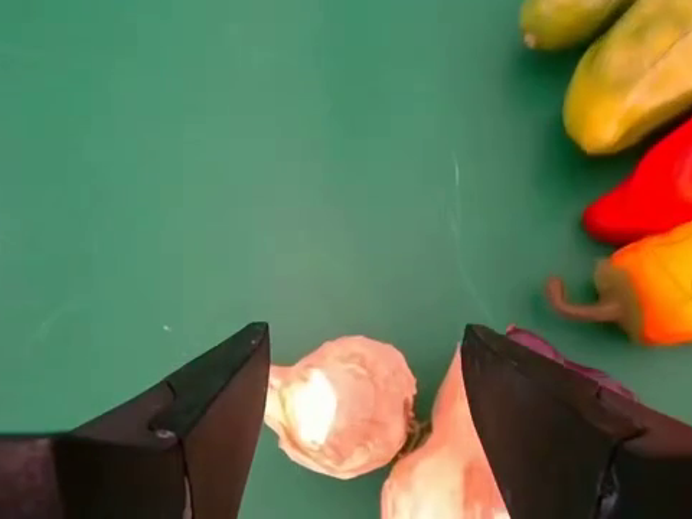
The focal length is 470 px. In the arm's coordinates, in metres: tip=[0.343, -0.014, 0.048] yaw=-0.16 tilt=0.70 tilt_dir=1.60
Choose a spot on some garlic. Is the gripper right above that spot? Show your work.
Garlic: at (343, 404)
Spot straight below the gripper: (374, 359)
Gap right in the picture: about -0.009 m
Gap up in the picture: about -0.013 m
Picture right, in the arm's axes = (cos(yaw), sin(yaw)) = (cos(-0.16), sin(-0.16)) = (0.987, -0.159)
Picture up, in the arm's axes = (-sin(yaw), cos(yaw)) = (0.159, 0.987)
Move = gap right * picture right + gap up * picture up = -0.009 * (0.987, -0.159) + (-0.013) * (0.159, 0.987) = (-0.011, -0.011) m
Target = tip + move = (0.343, -0.014) + (-0.011, -0.011) = (0.332, -0.025) m
Length of the move = sqrt((-0.011)^2 + (-0.011)^2) = 0.016 m
Lined up (within 0.02 m)? 0.016 < 0.02, so yes
